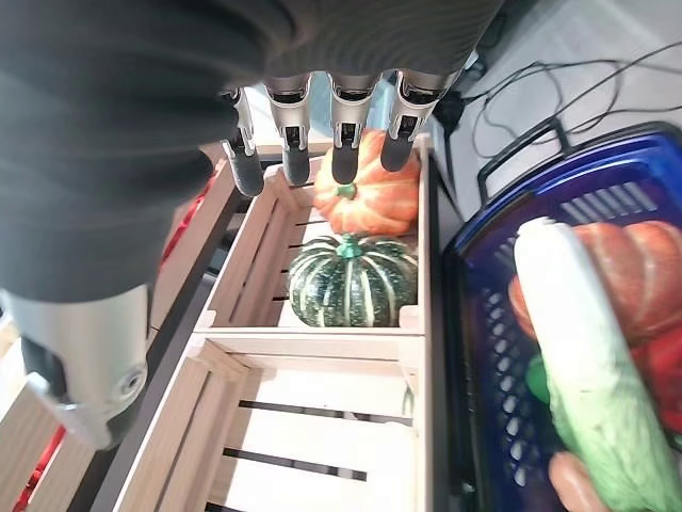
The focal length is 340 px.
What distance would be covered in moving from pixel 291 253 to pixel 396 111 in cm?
66.3

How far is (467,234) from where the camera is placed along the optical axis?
576mm

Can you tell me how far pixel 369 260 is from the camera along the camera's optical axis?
0.520m

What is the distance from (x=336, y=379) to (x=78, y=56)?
573 mm

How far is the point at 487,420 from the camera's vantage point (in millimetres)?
442

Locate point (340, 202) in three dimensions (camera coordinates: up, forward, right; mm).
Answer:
(129, 632, 30)

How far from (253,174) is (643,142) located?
0.506 metres

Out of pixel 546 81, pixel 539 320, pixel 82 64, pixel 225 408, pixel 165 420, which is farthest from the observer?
pixel 546 81

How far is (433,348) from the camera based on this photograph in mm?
434

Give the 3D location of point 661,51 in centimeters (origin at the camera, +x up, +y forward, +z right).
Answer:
(58.9, 89.2, 90.5)

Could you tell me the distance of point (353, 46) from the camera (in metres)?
0.069

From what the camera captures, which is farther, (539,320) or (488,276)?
(488,276)

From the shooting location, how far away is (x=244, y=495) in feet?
1.719

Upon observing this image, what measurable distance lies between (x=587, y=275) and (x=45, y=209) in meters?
0.474

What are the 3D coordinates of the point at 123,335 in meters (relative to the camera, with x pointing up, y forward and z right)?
(-0.012, 0.063, -0.037)

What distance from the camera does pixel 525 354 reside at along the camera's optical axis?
1.676 feet

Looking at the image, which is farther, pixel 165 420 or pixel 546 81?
pixel 546 81

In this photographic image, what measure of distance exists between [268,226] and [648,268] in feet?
2.032

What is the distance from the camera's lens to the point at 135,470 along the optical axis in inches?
16.95

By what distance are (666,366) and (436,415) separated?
0.841 feet

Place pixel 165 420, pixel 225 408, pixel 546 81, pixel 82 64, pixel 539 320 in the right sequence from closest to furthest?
pixel 82 64, pixel 539 320, pixel 165 420, pixel 225 408, pixel 546 81

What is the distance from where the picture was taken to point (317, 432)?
54.1 cm

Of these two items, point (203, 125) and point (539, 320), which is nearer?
point (203, 125)
